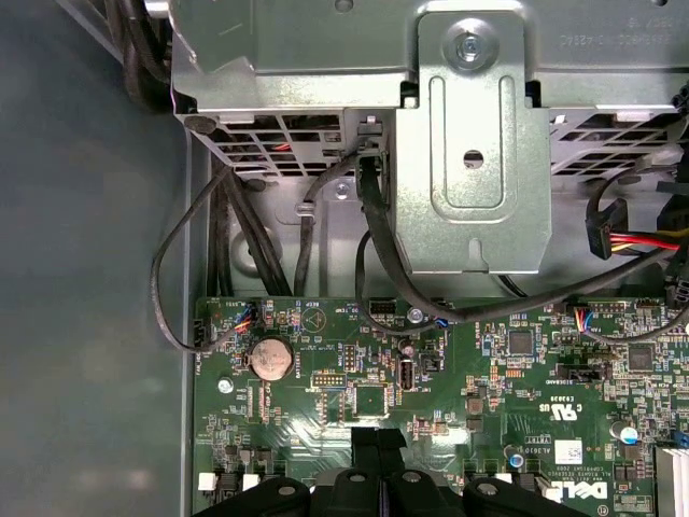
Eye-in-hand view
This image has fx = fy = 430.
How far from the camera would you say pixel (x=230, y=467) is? approximately 20.9 cm
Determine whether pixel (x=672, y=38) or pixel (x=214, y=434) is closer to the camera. pixel (x=672, y=38)
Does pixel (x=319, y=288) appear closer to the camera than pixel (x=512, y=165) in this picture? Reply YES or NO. NO
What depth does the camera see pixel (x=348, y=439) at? approximately 20.8 cm
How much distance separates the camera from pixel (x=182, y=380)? approximately 20.6 cm
